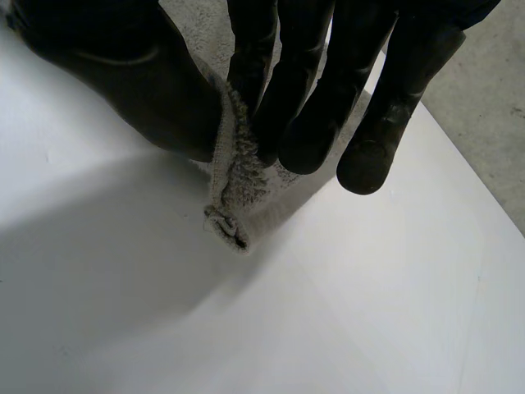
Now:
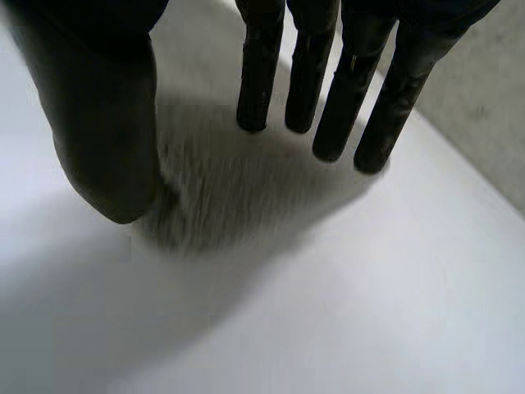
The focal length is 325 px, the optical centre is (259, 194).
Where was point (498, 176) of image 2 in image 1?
[435, 102]
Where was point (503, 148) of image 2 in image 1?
[442, 73]
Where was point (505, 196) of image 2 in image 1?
[439, 122]
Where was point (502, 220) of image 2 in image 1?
[428, 140]
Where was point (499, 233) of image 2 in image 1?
[418, 149]
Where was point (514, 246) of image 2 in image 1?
[429, 161]
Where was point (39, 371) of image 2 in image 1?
out of view
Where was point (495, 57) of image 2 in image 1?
out of view
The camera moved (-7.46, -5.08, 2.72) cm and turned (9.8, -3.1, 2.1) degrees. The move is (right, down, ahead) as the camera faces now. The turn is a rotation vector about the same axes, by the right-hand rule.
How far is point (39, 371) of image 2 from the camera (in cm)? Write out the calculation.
Same point in image 1: out of view, so can't triangulate
Estimated depth ≈ 13.9 cm
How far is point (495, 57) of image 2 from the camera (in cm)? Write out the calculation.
Same point in image 1: out of view, so can't triangulate
Estimated depth ≈ 55.0 cm
